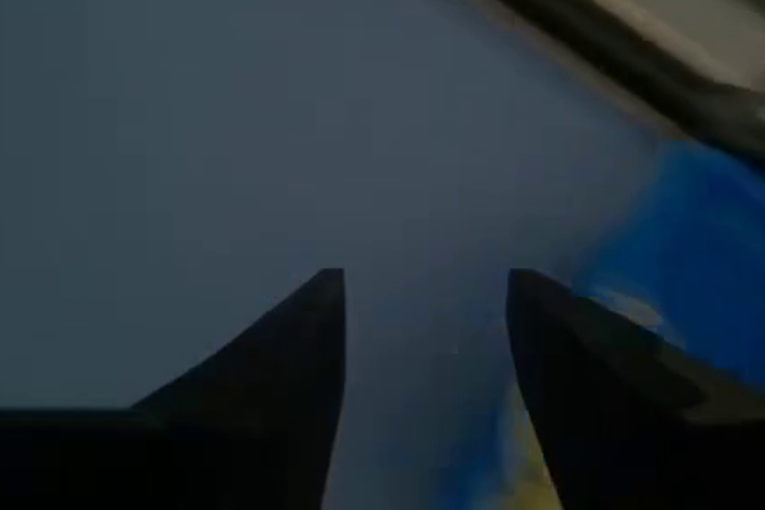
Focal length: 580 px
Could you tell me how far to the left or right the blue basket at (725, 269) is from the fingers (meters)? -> It comes to 0.12 m to the right.
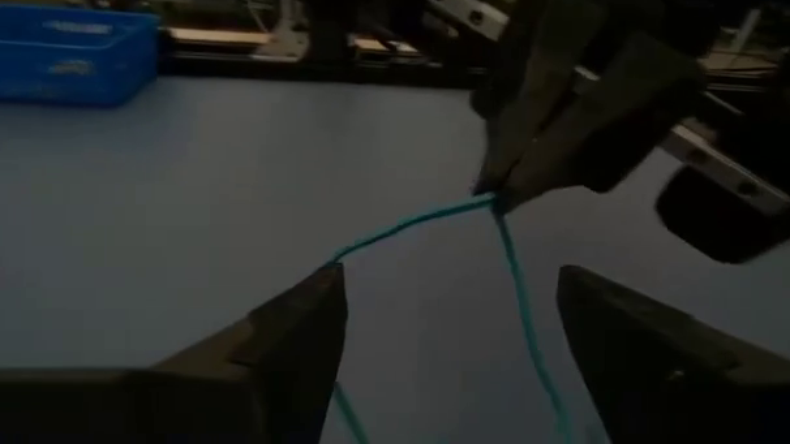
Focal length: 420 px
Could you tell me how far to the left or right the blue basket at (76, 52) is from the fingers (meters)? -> It comes to 0.29 m to the left.
